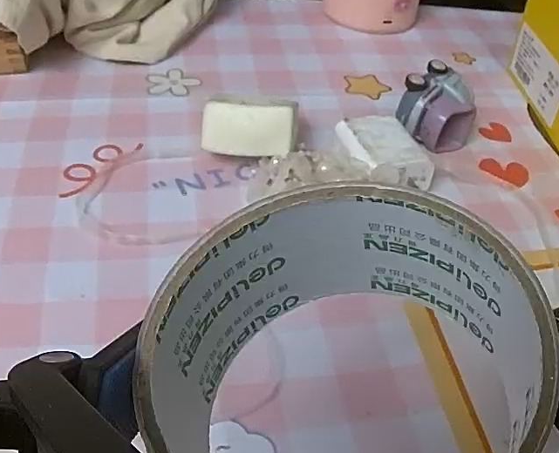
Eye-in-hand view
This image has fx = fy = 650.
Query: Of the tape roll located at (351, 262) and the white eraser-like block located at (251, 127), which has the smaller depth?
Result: The tape roll
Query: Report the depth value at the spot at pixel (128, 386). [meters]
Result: 0.119 m
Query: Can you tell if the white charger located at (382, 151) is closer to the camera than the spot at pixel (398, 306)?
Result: No
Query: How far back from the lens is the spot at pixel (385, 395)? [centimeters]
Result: 28.1 cm
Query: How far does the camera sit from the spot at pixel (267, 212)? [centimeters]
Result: 14.2 cm
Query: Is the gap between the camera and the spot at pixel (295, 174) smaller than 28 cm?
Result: No
